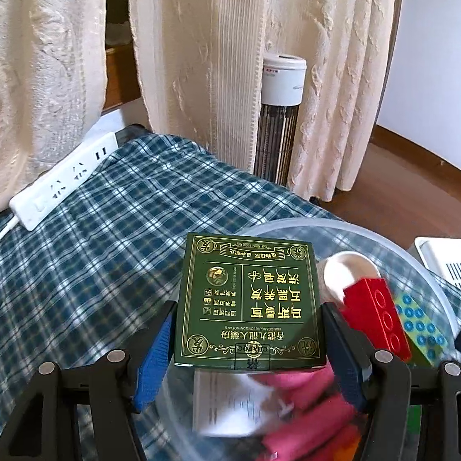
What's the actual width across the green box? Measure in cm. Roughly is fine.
About 6 centimeters.
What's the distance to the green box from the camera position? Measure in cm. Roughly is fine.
About 11 centimeters.
